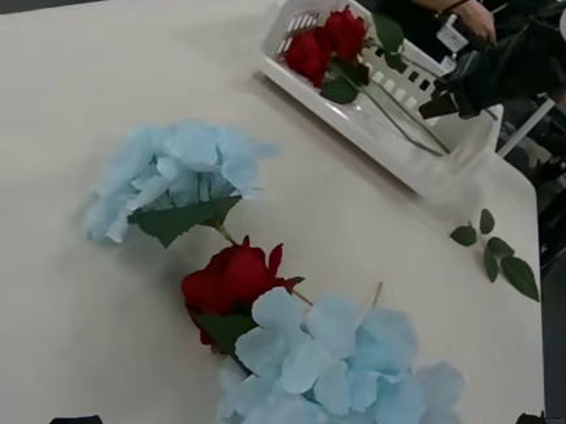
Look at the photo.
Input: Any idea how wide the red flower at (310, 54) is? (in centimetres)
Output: about 6.4 centimetres
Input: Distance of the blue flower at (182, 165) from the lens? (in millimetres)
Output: about 370 millimetres
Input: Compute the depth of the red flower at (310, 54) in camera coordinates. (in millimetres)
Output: about 778 millimetres
